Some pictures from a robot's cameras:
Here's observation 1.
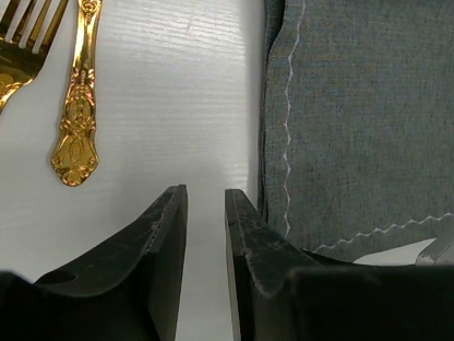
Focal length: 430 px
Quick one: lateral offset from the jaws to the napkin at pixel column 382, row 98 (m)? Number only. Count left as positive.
-0.140
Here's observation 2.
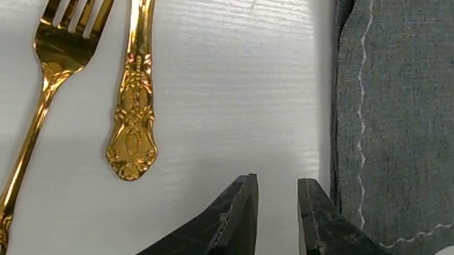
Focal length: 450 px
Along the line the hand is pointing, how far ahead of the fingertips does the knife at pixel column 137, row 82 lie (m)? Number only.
0.090
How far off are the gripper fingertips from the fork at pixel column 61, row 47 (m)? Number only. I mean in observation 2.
0.138
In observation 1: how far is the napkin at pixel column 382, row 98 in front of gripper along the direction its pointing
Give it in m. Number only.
0.172
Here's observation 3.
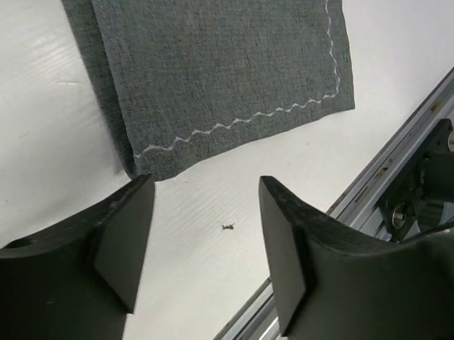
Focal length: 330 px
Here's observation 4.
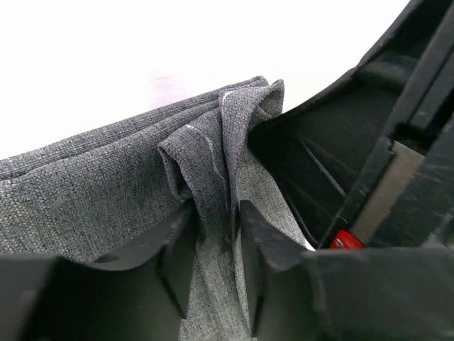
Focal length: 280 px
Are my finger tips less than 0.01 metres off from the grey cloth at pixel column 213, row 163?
No.
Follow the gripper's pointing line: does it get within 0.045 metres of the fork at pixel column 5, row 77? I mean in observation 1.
No.
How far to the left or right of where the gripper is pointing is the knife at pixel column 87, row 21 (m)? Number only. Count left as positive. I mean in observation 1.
+0.067
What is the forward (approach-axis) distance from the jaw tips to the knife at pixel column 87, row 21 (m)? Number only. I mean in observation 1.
0.121
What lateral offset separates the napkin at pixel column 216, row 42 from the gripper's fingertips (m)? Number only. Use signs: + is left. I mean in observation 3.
-0.005
